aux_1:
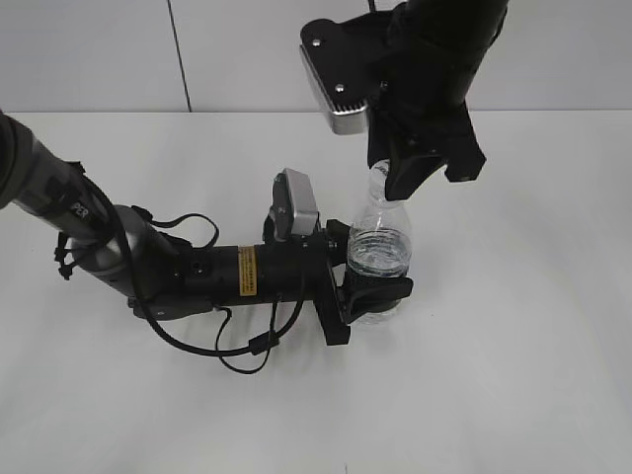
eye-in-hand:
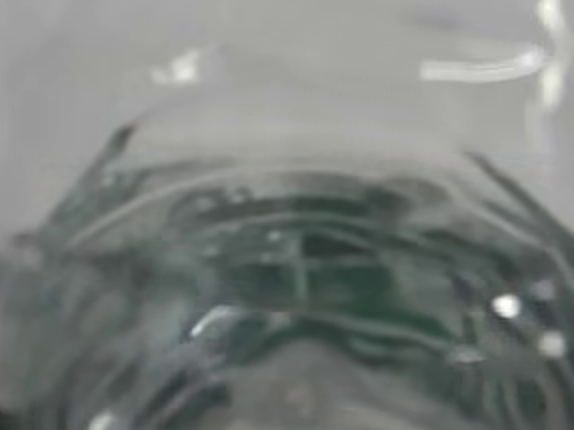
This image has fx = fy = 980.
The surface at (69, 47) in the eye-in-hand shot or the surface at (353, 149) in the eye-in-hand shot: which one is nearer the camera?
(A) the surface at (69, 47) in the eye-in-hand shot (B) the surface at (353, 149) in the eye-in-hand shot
B
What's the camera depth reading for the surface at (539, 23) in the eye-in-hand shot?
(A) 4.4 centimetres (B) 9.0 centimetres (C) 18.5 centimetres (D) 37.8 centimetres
D
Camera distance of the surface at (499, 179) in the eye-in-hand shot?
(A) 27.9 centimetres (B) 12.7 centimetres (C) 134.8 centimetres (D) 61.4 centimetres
A
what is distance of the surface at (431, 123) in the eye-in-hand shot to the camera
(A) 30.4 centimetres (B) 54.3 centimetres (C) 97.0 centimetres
A
